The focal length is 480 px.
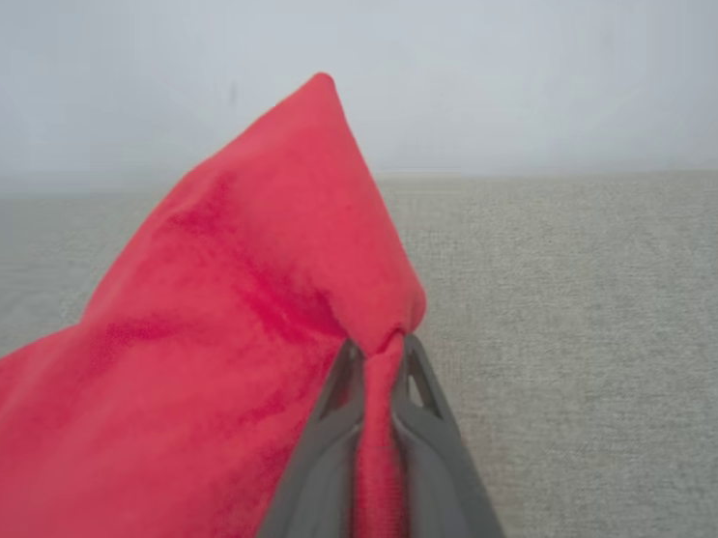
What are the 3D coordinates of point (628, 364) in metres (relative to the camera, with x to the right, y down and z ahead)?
(0.107, 0.037, 0.174)

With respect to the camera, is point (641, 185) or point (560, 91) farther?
point (560, 91)

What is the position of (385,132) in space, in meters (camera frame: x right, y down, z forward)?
(0.024, -0.117, 0.427)

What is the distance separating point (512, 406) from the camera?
0.552 ft

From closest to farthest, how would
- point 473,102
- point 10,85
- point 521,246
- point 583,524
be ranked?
point 583,524 → point 521,246 → point 473,102 → point 10,85

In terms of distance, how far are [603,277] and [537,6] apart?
0.775ft

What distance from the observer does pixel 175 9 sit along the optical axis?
1.276 feet

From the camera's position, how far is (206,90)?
0.425m

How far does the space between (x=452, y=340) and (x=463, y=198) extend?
116 millimetres

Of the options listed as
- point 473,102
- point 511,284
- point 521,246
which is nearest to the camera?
point 511,284

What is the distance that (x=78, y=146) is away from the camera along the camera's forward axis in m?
0.476

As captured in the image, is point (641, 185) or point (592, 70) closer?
point (641, 185)

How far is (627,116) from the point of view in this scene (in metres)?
0.387

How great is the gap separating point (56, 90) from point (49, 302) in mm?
274

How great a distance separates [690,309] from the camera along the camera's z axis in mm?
192

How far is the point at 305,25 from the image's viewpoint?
15.12 inches

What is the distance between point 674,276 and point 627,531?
0.129m

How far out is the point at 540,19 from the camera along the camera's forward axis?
35.7 cm

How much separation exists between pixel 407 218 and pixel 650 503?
18.5 centimetres

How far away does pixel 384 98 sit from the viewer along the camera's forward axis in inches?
16.09

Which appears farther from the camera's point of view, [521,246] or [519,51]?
[519,51]

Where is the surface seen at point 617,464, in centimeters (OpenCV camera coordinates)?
(8.8, 6.6, 14.6)

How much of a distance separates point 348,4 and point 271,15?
59mm
